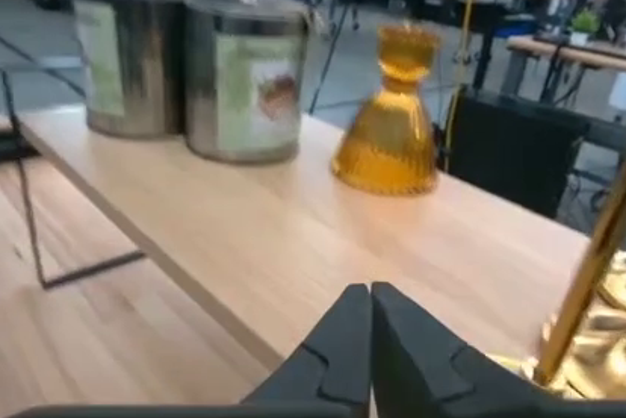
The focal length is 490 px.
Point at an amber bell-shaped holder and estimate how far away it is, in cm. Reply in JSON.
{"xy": [383, 162], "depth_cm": 29.5}
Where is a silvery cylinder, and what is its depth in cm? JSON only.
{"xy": [127, 12], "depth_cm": 28.5}
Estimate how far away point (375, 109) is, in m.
0.299
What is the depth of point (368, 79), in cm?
468.3
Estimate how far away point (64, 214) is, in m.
0.508
